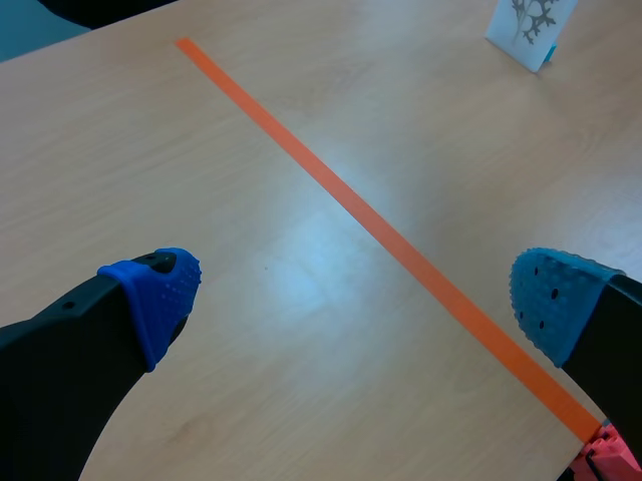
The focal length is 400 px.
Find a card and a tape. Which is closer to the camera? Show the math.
Card: at (529, 28), depth ≈ 43.7 cm
Tape: at (381, 231), depth ≈ 34.1 cm
Compare the depths: 34.1 < 43.7
Closer: tape
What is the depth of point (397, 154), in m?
0.38
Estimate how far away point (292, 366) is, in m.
0.28
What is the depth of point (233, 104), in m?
0.42
